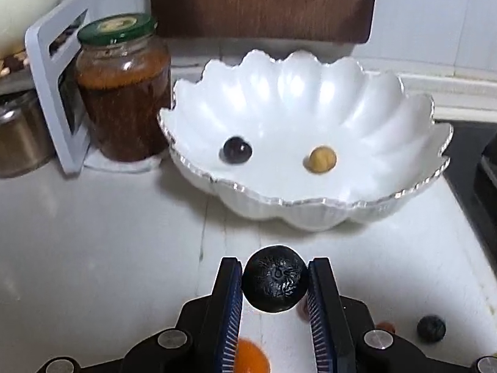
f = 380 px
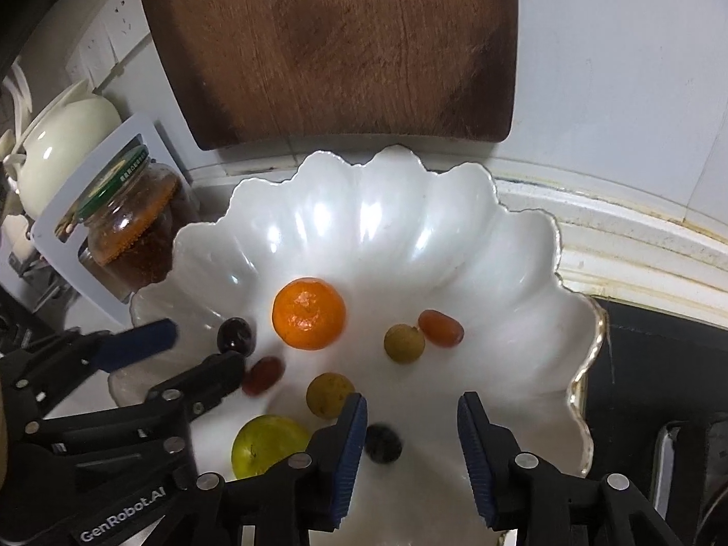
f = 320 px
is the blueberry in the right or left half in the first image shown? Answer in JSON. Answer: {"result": "right"}
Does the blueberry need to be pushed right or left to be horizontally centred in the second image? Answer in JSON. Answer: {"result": "right"}
